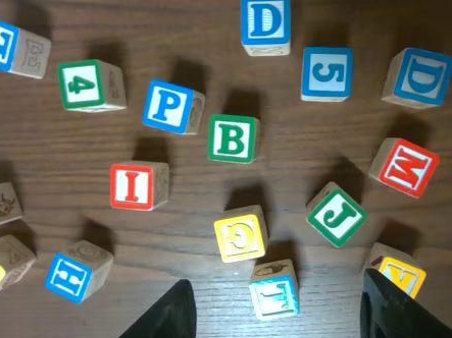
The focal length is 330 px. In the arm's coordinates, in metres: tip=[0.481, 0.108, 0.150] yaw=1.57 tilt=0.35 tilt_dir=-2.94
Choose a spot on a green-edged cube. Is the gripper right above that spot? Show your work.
Green-edged cube: at (92, 86)
Where the gripper would land: (285, 210)
Offset right in the picture ≈ -0.127 m
Offset up in the picture ≈ 0.087 m
Picture right, in the arm's axes = (cos(yaw), sin(yaw)) = (cos(1.57), sin(1.57)) = (0.001, 1.000)
Picture up, in the arm's axes = (-sin(yaw), cos(yaw)) = (-1.000, 0.001)
Move = offset right × picture right + offset up × picture up = -0.127 × (0.001, 1.000) + 0.087 × (-1.000, 0.001) = (-0.087, -0.127) m
Goal = tip + move = (0.481, 0.108) + (-0.087, -0.127) = (0.394, -0.019) m
Length of the move = √((-0.087)² + (-0.127)²) = 0.154 m
Lined up (within 0.02 m)? 0.154 ≥ 0.02, so no
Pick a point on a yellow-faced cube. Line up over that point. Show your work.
Yellow-faced cube: at (242, 230)
Where the gripper would land: (285, 210)
Offset right in the picture ≈ -0.028 m
Offset up in the picture ≈ -0.009 m
Picture right, in the arm's axes = (cos(yaw), sin(yaw)) = (cos(1.57), sin(1.57)) = (0.001, 1.000)
Picture up, in the arm's axes = (-sin(yaw), cos(yaw)) = (-1.000, 0.001)
Move = offset right × picture right + offset up × picture up = -0.028 × (0.001, 1.000) + (-0.009) × (-1.000, 0.001) = (0.009, -0.028) m
Goal = tip + move = (0.481, 0.108) + (0.009, -0.028) = (0.490, 0.080) m
Length of the move = √(0.009² + (-0.028)²) = 0.029 m
Lined up to begin with (within 0.02 m)? 0.029 ≥ 0.02, so no
